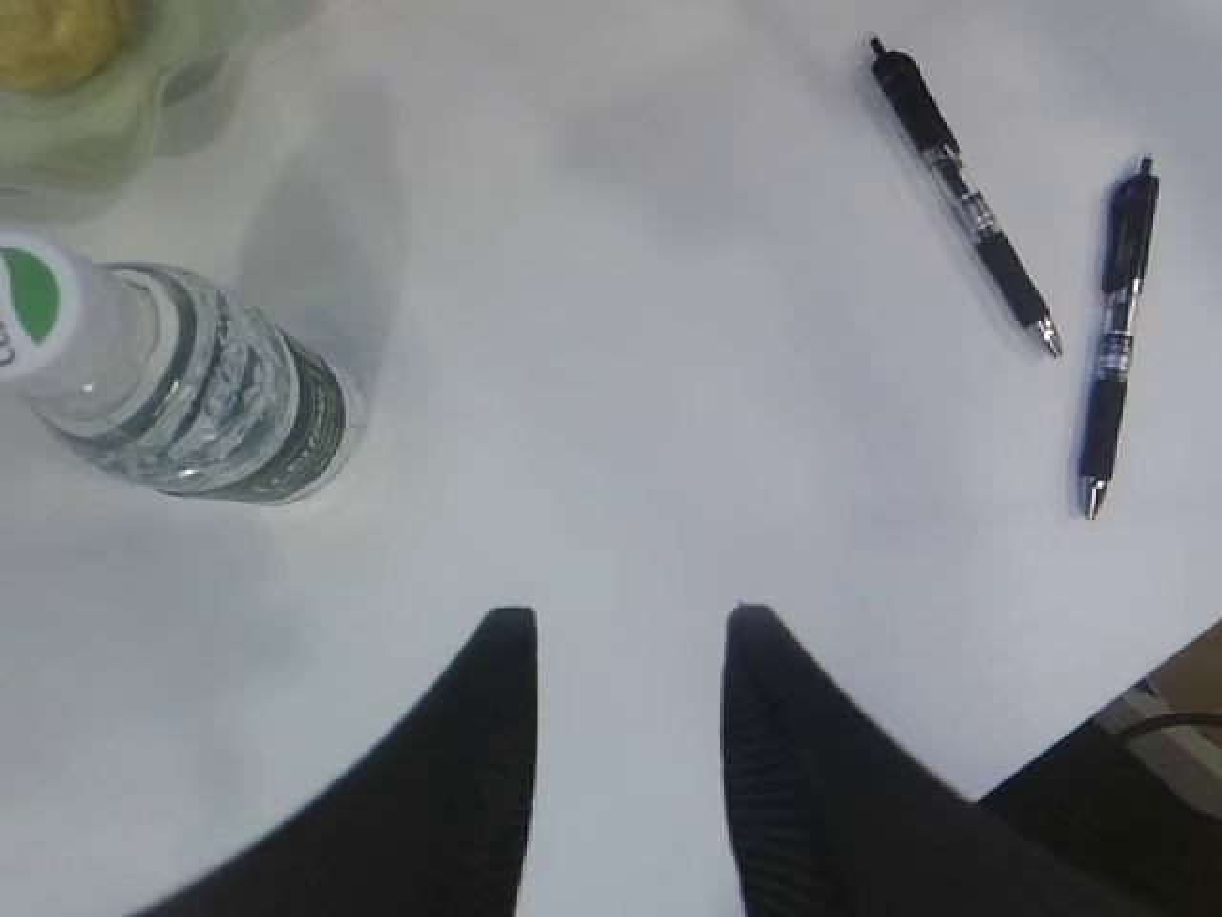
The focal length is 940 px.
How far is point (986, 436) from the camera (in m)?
0.373
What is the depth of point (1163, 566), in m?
0.368
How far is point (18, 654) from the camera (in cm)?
35.5
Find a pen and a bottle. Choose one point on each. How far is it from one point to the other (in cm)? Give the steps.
Pen: pixel (898, 71), depth ≈ 38.3 cm
Bottle: pixel (155, 373), depth ≈ 22.9 cm
Offset across the image ≈ 26.1 cm
Depth offset = 38.3 - 22.9 = 15.4 cm
Straight-line distance = sqrt(offset across the image^2 + depth offset^2) = sqrt(26.1^2 + 15.4^2) = 30.3 cm
